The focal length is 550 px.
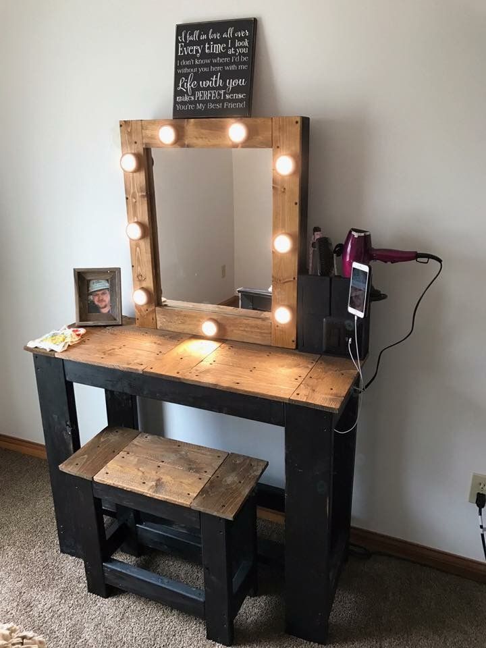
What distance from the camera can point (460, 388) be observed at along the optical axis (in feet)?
5.45

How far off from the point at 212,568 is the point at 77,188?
4.48ft

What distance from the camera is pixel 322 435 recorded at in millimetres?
1385

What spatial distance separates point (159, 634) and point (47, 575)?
0.48 metres

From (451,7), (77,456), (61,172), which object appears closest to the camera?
(451,7)

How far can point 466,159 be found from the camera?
1.46 m

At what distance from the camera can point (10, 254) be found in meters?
2.24

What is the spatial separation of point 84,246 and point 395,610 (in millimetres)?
1632

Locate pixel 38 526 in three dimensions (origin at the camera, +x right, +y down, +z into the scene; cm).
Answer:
(-77, 77, 208)

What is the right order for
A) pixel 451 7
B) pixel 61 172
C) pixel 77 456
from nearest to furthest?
pixel 451 7 → pixel 77 456 → pixel 61 172

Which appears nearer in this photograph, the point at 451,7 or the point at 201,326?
the point at 451,7

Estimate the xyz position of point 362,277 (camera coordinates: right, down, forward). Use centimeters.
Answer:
(31, -12, 144)

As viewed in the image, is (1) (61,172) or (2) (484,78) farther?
(1) (61,172)

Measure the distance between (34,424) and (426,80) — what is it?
6.83 ft

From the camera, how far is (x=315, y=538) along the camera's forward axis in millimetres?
1489

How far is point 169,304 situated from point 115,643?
1.03 m

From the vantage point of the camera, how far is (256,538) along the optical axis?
1.73 m

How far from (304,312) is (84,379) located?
2.30ft

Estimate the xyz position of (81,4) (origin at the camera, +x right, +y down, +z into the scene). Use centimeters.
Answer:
(-53, -104, 179)

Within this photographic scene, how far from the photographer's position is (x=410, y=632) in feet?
5.33

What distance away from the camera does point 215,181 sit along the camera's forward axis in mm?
1677

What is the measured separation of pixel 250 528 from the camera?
167 cm
